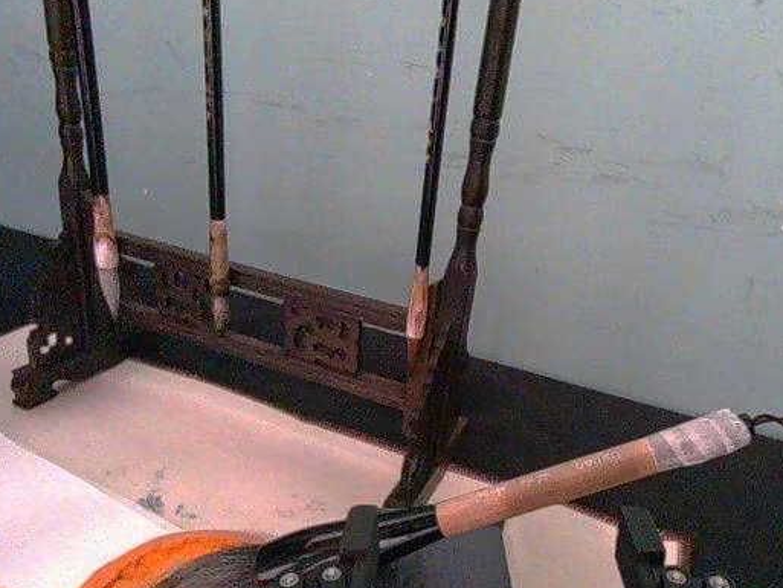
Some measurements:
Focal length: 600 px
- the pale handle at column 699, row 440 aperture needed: 13 mm
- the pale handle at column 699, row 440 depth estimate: 206 mm
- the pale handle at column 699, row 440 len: 114 mm
